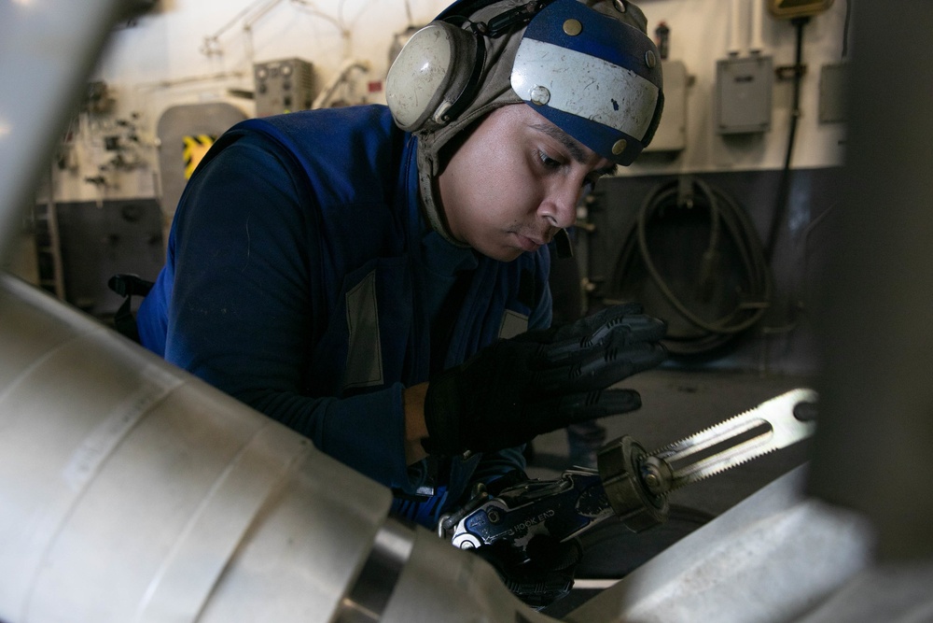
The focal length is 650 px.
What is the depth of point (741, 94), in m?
3.205
